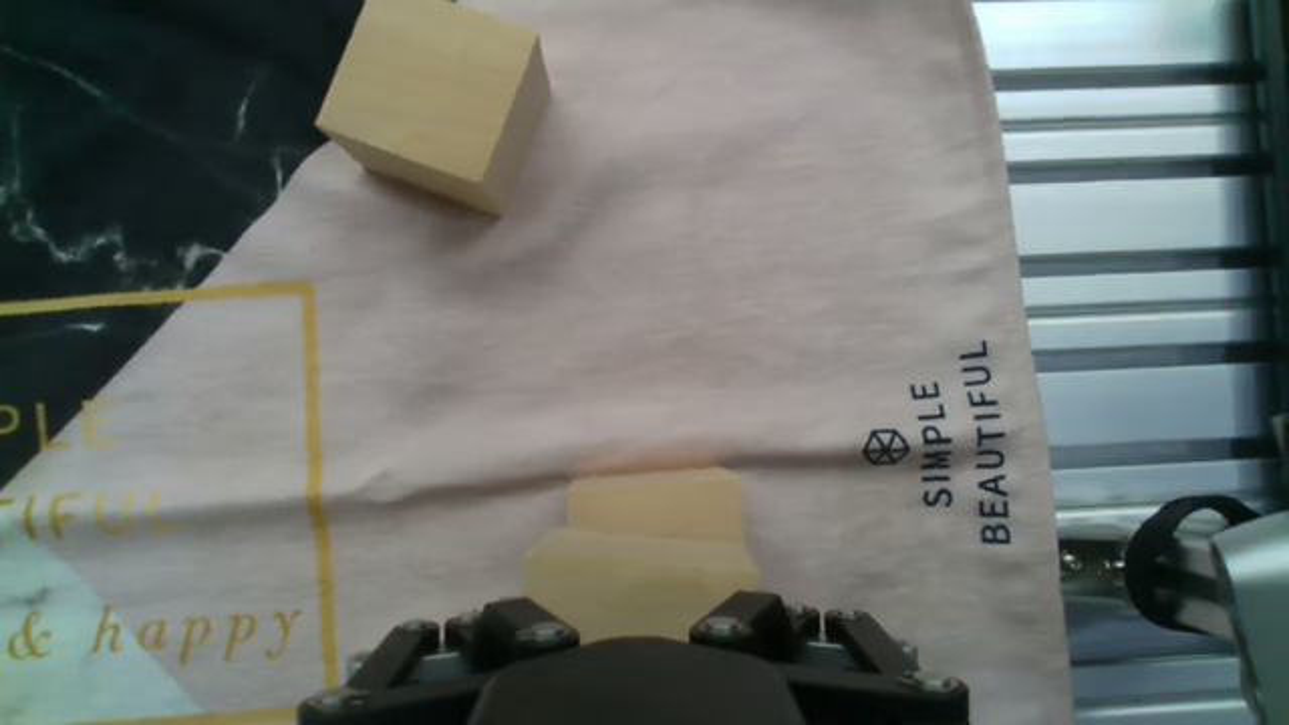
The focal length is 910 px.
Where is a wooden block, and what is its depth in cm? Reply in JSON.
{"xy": [677, 504], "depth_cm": 33.3}
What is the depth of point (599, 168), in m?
0.38
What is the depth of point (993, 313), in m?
0.37
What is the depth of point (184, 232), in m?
0.37
